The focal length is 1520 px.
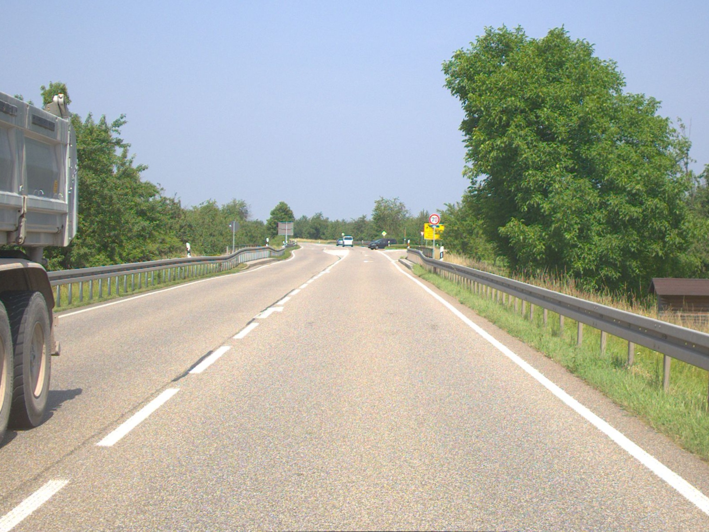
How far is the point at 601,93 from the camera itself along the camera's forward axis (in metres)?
54.1

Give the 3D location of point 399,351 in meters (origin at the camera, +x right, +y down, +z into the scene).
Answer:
(0.59, 1.12, 19.92)

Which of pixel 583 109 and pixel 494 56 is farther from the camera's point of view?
pixel 494 56

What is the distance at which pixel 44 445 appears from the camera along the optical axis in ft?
35.9

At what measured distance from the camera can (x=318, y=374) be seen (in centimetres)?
1682

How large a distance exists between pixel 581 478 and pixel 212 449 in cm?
273

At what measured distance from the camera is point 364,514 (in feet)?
27.5

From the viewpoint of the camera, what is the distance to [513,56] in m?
56.5

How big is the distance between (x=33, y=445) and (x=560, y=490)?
3959 mm

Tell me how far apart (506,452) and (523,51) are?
154 feet

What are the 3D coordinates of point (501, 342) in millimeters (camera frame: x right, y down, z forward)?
(2120, 1098, 21879)

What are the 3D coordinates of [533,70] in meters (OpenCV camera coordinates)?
(6.45, -6.99, 54.48)

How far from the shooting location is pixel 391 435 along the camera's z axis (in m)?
11.7

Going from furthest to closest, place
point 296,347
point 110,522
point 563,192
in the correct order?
1. point 563,192
2. point 296,347
3. point 110,522

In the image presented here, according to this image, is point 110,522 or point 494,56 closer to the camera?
point 110,522

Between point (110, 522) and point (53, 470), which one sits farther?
point (53, 470)

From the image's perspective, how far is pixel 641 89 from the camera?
57845 millimetres

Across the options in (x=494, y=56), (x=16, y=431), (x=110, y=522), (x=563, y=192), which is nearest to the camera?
(x=110, y=522)

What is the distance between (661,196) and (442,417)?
4221 cm

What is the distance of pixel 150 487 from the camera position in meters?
9.23

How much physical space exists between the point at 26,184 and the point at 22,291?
85 cm

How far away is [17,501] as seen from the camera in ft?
28.5

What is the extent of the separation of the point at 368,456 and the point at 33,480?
2392 millimetres
